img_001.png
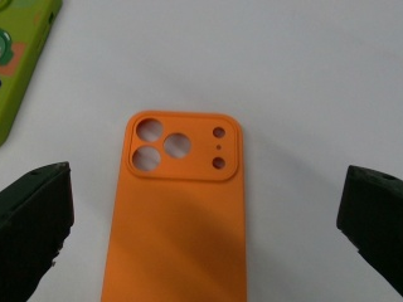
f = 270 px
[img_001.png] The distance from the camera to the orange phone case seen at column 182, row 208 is 155 mm.
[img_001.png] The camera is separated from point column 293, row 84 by 203 mm.
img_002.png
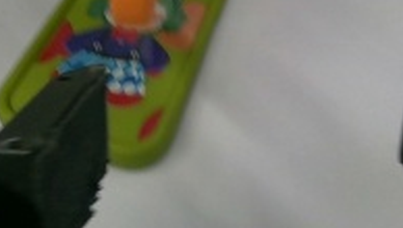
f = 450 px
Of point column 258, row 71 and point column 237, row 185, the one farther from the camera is point column 258, row 71.
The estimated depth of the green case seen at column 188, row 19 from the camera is 210 mm.
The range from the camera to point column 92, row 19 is 212 mm.
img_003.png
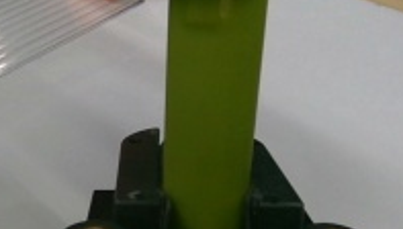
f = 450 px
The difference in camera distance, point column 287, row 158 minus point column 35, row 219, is 44 mm.
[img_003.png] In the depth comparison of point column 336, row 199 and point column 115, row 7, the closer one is point column 336, row 199.
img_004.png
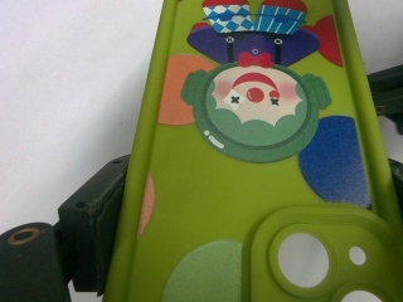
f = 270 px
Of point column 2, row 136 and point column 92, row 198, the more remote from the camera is point column 2, row 136.
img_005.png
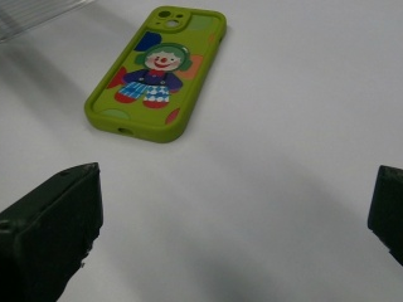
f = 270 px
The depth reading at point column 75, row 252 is 73 mm.
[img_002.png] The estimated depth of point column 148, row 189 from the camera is 180 mm.
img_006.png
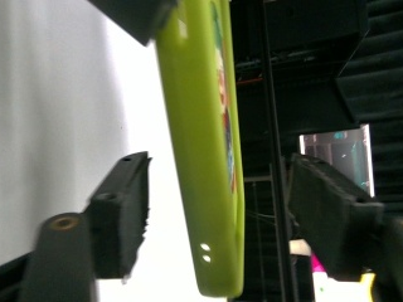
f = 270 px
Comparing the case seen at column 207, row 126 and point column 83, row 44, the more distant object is point column 83, row 44.
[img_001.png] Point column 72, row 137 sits 178 mm from the camera.
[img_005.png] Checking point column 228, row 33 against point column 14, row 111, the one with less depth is point column 14, row 111.
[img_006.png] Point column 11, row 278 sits 55 mm from the camera.
